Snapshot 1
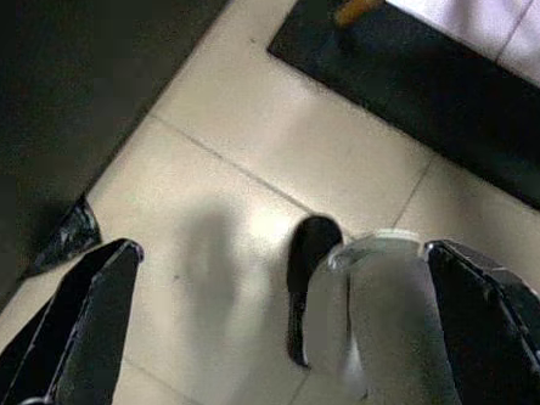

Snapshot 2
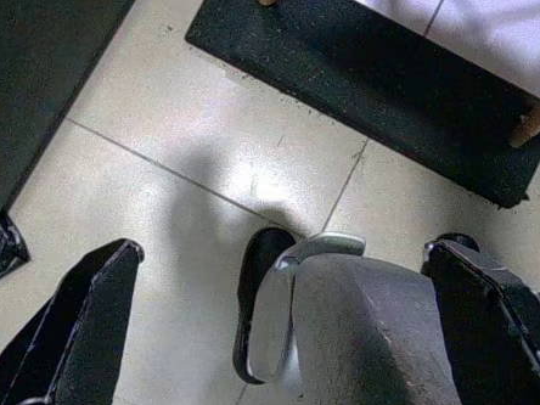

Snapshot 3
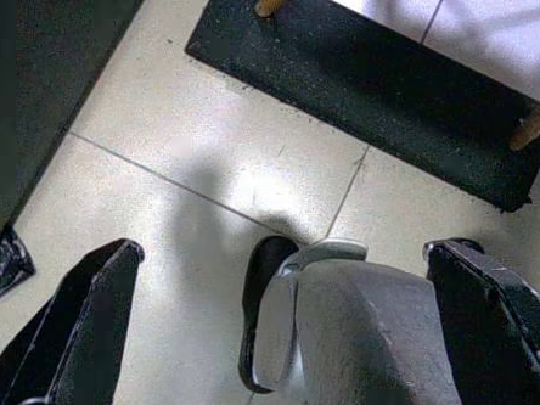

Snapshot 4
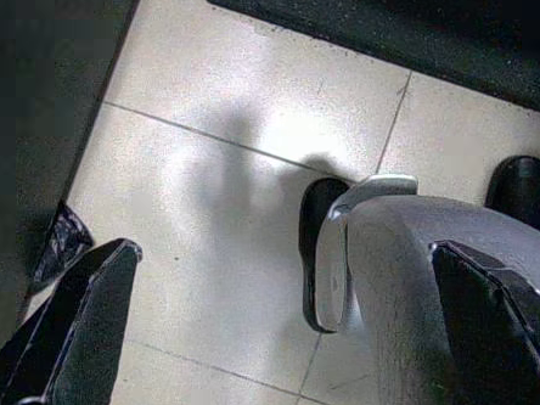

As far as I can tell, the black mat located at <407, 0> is 570 mm from the camera.
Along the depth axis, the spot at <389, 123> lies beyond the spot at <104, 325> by 508 mm.
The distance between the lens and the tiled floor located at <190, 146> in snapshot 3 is 612 mm.
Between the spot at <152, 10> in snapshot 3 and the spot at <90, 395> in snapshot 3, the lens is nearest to the spot at <90, 395> in snapshot 3.
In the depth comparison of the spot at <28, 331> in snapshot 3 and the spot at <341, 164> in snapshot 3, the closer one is the spot at <28, 331> in snapshot 3.
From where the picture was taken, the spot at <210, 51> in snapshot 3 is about 604 mm away.
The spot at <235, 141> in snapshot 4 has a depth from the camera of 602 mm.
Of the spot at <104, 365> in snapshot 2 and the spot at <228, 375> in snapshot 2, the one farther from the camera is the spot at <228, 375> in snapshot 2.
